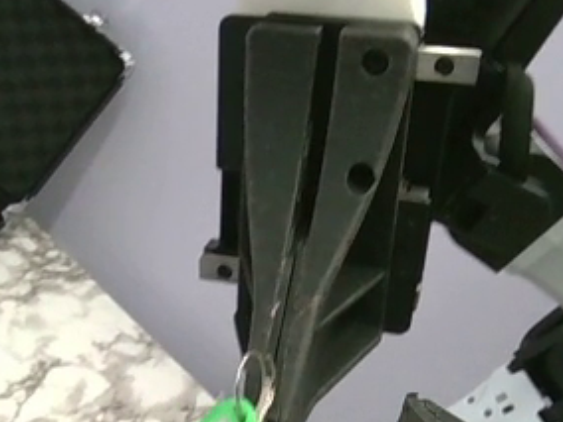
Q: Range to pixel (104, 377)?
A: 166.1 centimetres B: 77.9 centimetres
A: B
Q: Range to pixel (30, 2)?
A: 233.4 centimetres B: 49.5 centimetres C: 139.2 centimetres D: 83.0 centimetres
A: D
Q: Range to pixel (68, 159)?
A: 60.3 centimetres B: 39.4 centimetres C: 92.5 centimetres D: 25.7 centimetres
A: C
Q: Range to pixel (242, 260)?
A: 26.3 centimetres B: 49.7 centimetres
A: A
Q: Range to pixel (195, 26)?
A: 85.5 centimetres B: 49.5 centimetres
A: A
Q: Range to pixel (104, 290)?
A: 19.9 centimetres B: 43.3 centimetres C: 204.7 centimetres D: 94.1 centimetres
A: D
Q: In this image, is pixel (90, 28) over 100 centimetres away from the camera?
A: Yes B: No
A: B
